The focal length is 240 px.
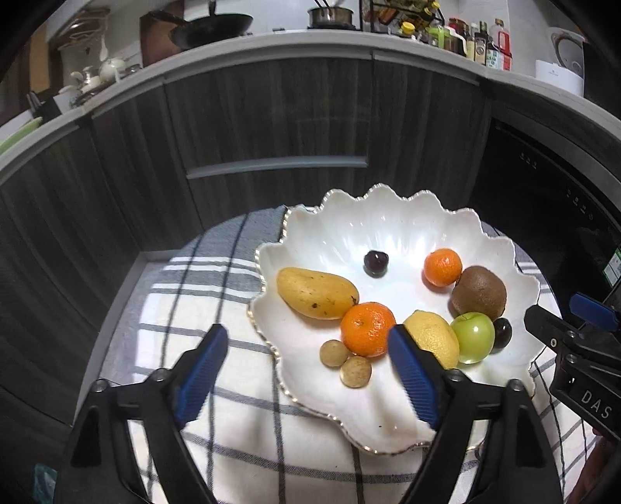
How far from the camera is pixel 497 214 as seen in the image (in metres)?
0.56

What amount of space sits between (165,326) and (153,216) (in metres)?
0.77

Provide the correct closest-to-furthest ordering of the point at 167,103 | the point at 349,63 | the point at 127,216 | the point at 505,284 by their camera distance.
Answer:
1. the point at 505,284
2. the point at 349,63
3. the point at 167,103
4. the point at 127,216

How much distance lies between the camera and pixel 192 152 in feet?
2.06

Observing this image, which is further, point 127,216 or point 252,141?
point 127,216

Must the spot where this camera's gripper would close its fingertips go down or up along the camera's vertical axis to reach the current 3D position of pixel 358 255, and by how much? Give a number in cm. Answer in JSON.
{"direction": "up", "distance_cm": 4.4}

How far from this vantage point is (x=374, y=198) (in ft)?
0.91

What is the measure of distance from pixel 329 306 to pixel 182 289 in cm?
18.6

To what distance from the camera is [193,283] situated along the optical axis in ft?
0.89

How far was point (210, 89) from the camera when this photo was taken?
49.0cm

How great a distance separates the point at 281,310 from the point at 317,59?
623 mm

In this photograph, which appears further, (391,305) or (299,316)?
(391,305)

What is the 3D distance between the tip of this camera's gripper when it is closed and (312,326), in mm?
87

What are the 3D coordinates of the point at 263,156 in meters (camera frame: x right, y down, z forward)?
(-0.134, -0.325, 0.659)

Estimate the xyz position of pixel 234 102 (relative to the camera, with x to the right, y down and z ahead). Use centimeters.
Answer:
(-20.4, -44.8, 53.0)

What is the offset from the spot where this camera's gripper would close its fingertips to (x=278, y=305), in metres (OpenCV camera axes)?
(-0.024, 0.000, 0.066)

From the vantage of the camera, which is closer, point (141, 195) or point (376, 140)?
point (376, 140)

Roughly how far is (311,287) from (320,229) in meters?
0.09

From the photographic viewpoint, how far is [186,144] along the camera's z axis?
1.991ft

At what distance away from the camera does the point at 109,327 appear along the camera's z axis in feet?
2.22

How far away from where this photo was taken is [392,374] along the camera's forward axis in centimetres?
18.2

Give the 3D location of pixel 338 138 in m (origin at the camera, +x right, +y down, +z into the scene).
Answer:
(0.089, -0.363, 0.621)

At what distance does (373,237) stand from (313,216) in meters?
0.08

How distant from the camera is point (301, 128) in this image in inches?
23.65

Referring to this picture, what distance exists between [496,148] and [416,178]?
1.000ft

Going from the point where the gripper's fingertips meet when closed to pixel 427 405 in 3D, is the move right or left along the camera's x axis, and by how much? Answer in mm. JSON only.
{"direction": "right", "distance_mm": 41}

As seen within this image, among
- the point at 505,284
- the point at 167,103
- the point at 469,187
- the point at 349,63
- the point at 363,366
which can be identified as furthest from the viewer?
the point at 469,187
